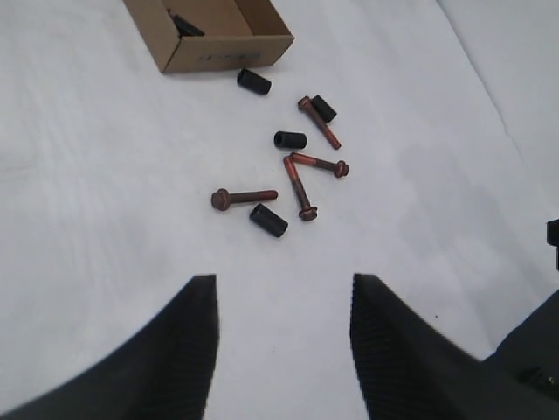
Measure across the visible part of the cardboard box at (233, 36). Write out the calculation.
Actual size ≈ 15.6 cm
Edges: (142, 36), (293, 36)
Apparent size = 293 - 142 = 151 px
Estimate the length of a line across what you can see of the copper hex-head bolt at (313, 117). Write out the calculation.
Actual size ≈ 7.0 cm
Edges: (301, 99), (335, 149)
Apparent size = sqrt((335 - 301)^2 + (149 - 99)^2) = 60 px
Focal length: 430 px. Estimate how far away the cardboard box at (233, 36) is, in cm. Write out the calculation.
Distance from the camera = focal length * actual size / apparent size = 430 * 15.6 / 151 = 44.4 cm
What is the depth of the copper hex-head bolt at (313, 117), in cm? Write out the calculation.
Distance from the camera = focal length * actual size / apparent size = 430 * 7.0 / 60 = 50.2 cm
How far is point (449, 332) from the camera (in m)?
0.480
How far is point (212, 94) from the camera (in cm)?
43.9
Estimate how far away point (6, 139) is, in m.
0.311
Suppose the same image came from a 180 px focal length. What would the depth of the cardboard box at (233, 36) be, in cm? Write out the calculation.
Distance from the camera = focal length * actual size / apparent size = 180 * 15.6 / 151 = 18.6 cm
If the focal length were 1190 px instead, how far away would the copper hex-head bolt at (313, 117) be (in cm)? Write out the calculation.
Distance from the camera = focal length * actual size / apparent size = 1190 * 7.0 / 60 = 138.8 cm
